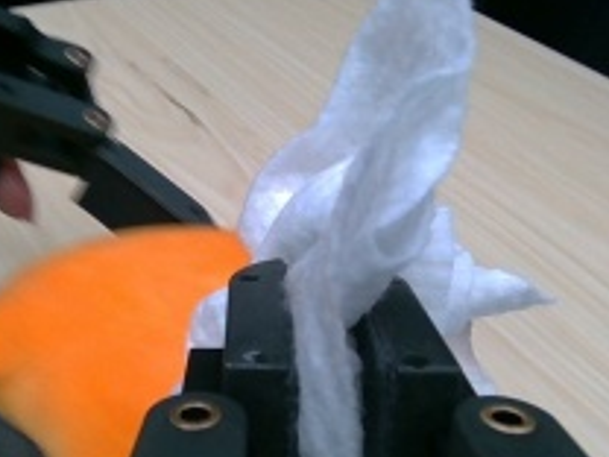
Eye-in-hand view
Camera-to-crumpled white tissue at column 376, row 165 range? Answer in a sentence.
Relative to the camera, the crumpled white tissue at column 376, row 165 sits at a depth of 8.2 cm.
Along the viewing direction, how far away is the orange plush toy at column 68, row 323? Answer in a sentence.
Along the camera's viewing axis, the orange plush toy at column 68, row 323 is 11.4 cm out.
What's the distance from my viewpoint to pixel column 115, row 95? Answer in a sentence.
The picture puts pixel column 115, row 95 at a depth of 39.8 cm.
